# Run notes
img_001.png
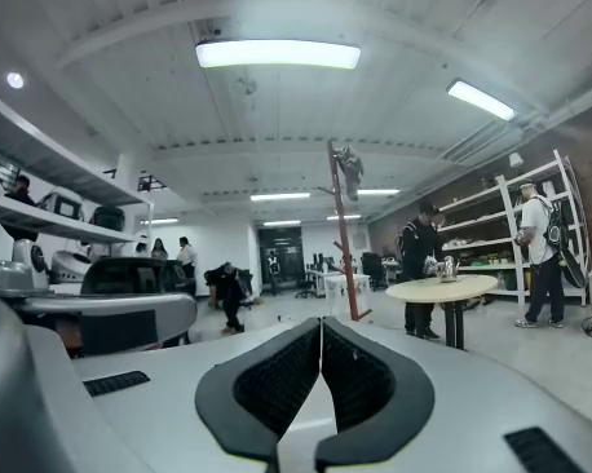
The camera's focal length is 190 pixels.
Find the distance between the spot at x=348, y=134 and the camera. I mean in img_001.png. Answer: I'd say 2.45 m.
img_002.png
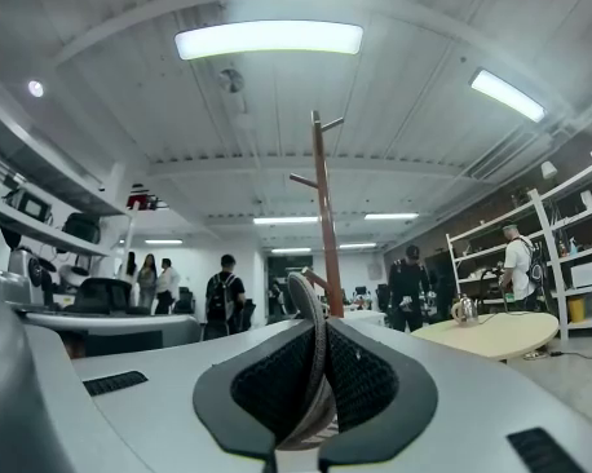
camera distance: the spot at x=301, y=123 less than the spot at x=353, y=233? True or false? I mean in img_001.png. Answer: true
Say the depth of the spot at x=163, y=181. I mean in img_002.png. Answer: About 2.68 m from the camera.
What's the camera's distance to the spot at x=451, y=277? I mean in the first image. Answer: Roughly 1.37 m.
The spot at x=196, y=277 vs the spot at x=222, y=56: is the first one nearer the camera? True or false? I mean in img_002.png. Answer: false
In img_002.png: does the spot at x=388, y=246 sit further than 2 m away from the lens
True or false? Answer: true
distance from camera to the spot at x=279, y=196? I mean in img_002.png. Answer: Roughly 3.48 m from the viewpoint.
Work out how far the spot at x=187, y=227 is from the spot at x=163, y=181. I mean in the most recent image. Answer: I'd say 1.81 m.
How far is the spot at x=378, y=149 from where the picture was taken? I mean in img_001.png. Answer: Maybe 2.65 m.
